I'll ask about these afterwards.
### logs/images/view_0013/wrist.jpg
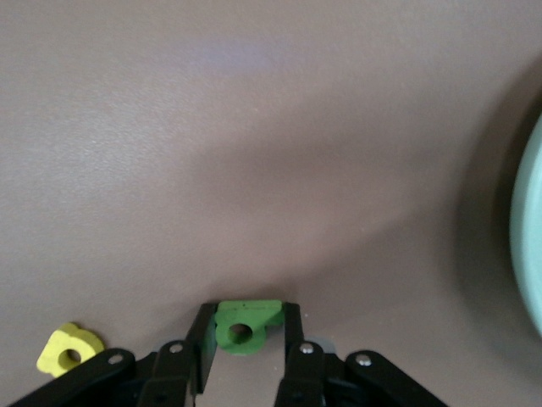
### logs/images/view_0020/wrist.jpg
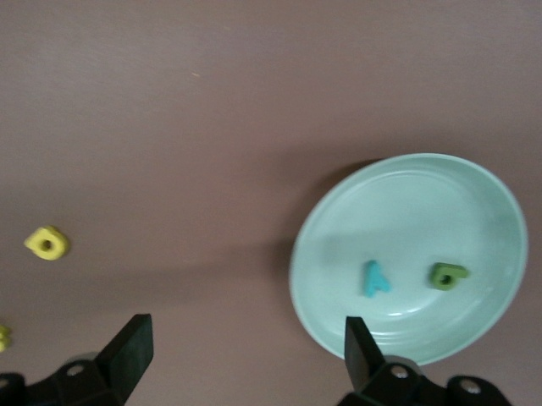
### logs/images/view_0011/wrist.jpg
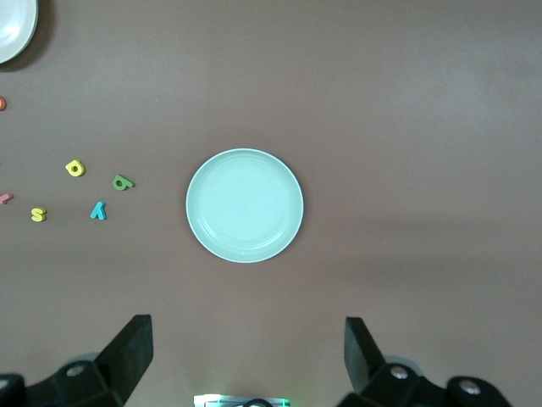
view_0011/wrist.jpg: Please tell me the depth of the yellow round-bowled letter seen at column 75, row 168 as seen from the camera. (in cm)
56.6

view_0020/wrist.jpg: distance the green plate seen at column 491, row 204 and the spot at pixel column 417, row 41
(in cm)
14.4

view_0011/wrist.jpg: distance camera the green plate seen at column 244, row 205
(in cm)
57.5

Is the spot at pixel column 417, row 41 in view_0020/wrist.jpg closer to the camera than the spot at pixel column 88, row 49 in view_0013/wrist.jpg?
No.

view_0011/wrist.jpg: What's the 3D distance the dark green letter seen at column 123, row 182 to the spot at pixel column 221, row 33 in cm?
29.7

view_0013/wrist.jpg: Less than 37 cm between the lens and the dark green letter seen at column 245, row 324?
Yes.

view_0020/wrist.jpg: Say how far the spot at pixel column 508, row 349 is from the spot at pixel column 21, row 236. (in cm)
46.8

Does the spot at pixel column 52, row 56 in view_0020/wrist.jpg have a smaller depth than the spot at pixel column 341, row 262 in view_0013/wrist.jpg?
No.

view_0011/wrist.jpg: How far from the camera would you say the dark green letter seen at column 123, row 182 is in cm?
56.7

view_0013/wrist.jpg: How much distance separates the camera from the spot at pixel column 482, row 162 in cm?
14.9

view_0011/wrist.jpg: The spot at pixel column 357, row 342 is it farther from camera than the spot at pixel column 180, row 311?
No.

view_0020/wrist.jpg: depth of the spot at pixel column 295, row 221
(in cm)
28.0

